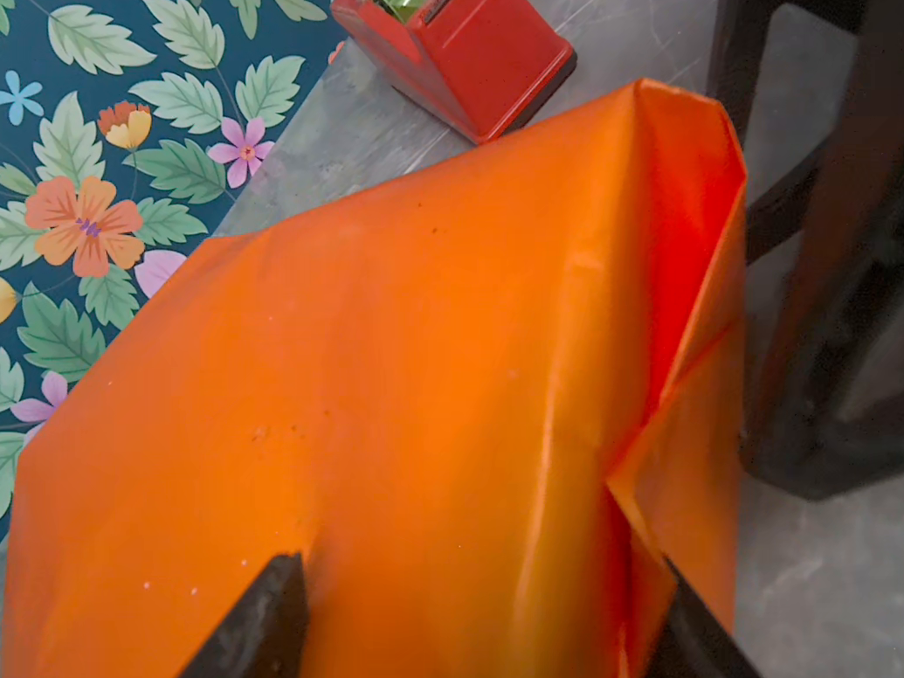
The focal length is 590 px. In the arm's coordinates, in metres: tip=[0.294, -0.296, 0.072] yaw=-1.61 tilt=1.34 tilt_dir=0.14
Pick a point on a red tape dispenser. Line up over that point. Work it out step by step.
Red tape dispenser: at (439, 17)
Where the gripper would land: (468, 593)
Offset right in the picture ~ -0.010 m
Offset up in the picture ~ 0.210 m
Picture right, in the arm's axes = (cos(yaw), sin(yaw)) = (cos(-1.61), sin(-1.61)) = (-0.039, -0.999)
Picture up, in the arm's axes = (-sin(yaw), cos(yaw)) = (0.999, -0.039)
Move = offset right * picture right + offset up * picture up = -0.010 * (-0.039, -0.999) + 0.210 * (0.999, -0.039) = (0.210, 0.002) m
New position = tip + move = (0.294, -0.296) + (0.210, 0.002) = (0.504, -0.294) m
Length of the move = sqrt(0.210**2 + 0.002**2) = 0.210 m
Lined up to begin with (within 0.02 m)? 0.210 >= 0.02, so no
